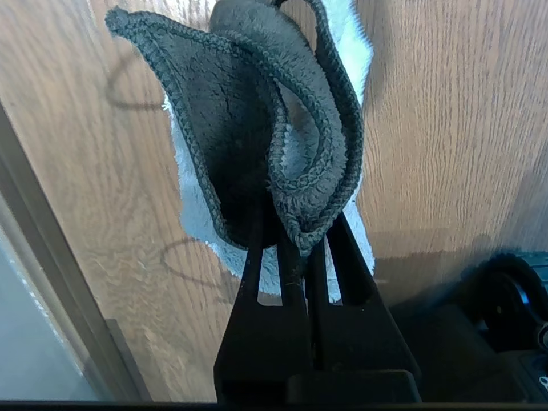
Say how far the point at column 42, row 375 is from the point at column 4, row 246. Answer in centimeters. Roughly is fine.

Around 17 cm, point to point.

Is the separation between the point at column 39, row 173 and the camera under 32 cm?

no

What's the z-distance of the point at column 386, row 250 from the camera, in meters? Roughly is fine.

It's roughly 0.51 m from the lens.

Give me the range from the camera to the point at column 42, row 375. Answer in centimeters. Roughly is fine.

Around 43 cm.

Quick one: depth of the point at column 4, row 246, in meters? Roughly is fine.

Somewhere near 0.38 m.

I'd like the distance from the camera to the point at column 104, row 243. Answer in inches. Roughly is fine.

Close to 19 in.

